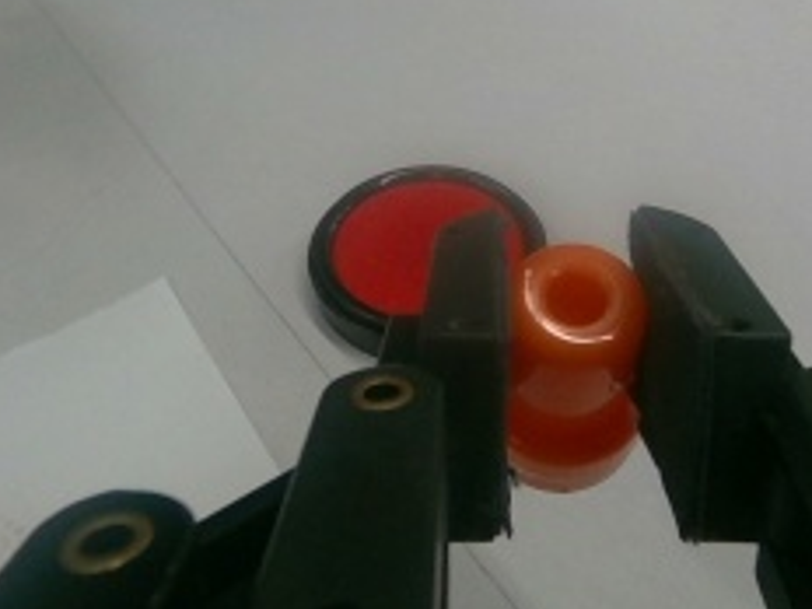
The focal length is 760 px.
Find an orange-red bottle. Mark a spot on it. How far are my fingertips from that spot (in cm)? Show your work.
Where the fingertips would meet: pixel (562, 274), depth: about 11.2 cm
Orange-red bottle: pixel (579, 292), depth: about 9.6 cm
Ahead = object depth - fingertip depth = 9.6 - 11.2 = -1.6 cm
Right of the fingertips: about 0.1 cm
Down from the fingertips: about 0.1 cm
Total distance = sqrt(ahead^2 + right^2 + down^2) = sqrt((-1.6)^2 + 0.1^2 + 0.1^2) = 1.6 cm
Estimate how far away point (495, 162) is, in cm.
26.8
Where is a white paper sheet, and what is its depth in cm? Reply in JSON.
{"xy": [99, 414], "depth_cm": 19.6}
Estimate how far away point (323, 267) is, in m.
0.215
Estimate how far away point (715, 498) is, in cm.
7.7
